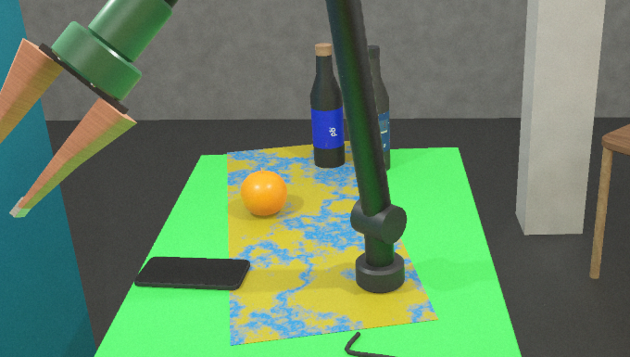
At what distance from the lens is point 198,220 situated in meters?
1.254

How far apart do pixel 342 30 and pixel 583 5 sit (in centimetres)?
161.5

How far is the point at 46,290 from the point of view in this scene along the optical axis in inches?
59.40

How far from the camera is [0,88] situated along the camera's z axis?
1351 millimetres

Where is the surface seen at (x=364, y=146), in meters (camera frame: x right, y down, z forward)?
(0.062, -0.039, 0.923)

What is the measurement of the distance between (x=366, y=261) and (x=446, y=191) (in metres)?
0.334

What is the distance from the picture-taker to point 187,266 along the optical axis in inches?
43.13

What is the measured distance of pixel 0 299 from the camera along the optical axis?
1326mm

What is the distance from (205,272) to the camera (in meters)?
1.078

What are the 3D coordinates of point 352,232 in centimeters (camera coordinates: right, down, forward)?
(6.0, 8.5, 117.8)

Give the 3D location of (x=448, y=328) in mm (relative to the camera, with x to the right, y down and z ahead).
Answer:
(168, 189, 930)

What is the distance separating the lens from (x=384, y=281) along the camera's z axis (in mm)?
1000

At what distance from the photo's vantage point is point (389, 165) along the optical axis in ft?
4.584

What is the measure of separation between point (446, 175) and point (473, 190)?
5.228 ft

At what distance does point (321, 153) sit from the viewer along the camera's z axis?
141.2 cm

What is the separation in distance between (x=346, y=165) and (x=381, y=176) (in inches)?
18.91
